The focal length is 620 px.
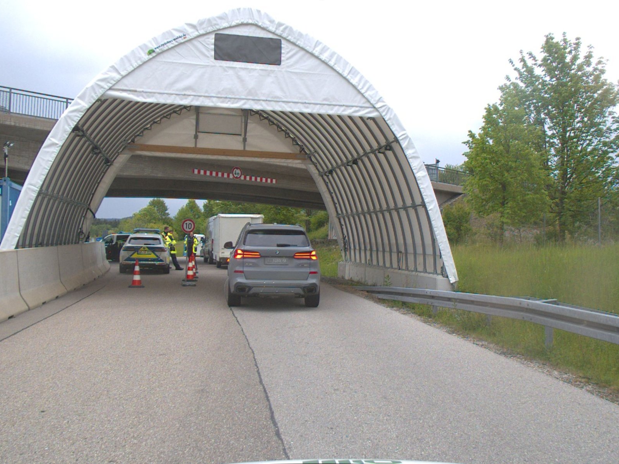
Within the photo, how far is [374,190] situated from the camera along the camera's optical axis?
2039 cm

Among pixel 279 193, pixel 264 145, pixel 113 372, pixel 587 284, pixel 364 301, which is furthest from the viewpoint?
pixel 279 193

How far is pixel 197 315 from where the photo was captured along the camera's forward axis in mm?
11875

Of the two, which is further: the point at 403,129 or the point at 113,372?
the point at 403,129

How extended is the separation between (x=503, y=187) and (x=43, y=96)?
842 inches

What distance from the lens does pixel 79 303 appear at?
13734 millimetres

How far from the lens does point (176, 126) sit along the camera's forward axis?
80.0 ft

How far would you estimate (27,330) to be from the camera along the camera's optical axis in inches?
392

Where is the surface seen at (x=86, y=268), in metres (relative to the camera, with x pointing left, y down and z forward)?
(6.96, 1.10, 19.61)

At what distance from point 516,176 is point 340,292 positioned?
1249cm

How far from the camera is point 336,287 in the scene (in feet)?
66.9

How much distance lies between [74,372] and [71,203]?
13.6 meters

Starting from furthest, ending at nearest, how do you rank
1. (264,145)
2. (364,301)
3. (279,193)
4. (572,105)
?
1. (279,193)
2. (572,105)
3. (264,145)
4. (364,301)

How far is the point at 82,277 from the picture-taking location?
18.5m

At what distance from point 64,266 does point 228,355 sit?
32.4ft

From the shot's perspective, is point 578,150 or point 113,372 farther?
point 578,150

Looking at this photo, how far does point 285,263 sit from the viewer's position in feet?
41.3

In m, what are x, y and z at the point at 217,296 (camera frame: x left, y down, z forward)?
(2.31, 1.54, 15.76)

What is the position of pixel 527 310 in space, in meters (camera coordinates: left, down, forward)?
(-3.15, 1.08, 8.97)

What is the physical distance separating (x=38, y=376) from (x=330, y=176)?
61.0ft

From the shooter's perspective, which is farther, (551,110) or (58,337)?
(551,110)

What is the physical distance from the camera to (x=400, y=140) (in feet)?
51.3

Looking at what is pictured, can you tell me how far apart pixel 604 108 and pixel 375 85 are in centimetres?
1849
